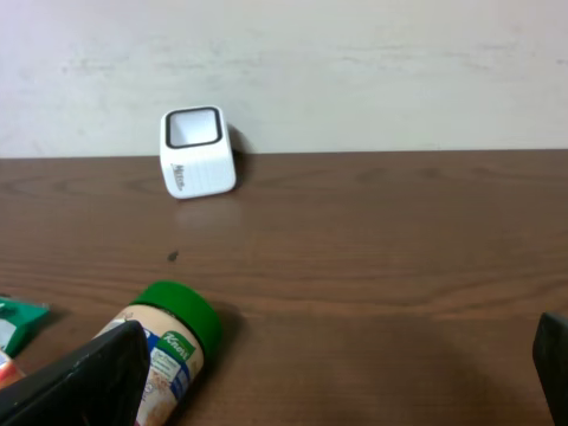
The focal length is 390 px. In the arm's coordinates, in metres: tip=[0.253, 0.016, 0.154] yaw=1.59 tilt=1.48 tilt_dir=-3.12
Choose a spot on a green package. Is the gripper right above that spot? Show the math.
Green package: pixel (4, 329)
Where the gripper would land: below the picture
Offset right in the picture ≈ -0.267 m
Offset up in the picture ≈ 0.146 m
Picture right, in the arm's axes = (cos(yaw), sin(yaw)) = (cos(1.59), sin(1.59)) = (-0.019, 1.000)
Picture up, in the arm's axes = (-sin(yaw), cos(yaw)) = (-1.000, -0.019)
Move = offset right × picture right + offset up × picture up = -0.267 × (-0.019, 1.000) + 0.146 × (-1.000, -0.019) = (-0.141, -0.270) m
Target = tip + move = (0.253, 0.016) + (-0.141, -0.270) = (0.112, -0.254) m
Distance to move = √((-0.141)² + (-0.270)²) = 0.305 m
Lined up (within 0.02 m)? 0.305 ≥ 0.02, so no
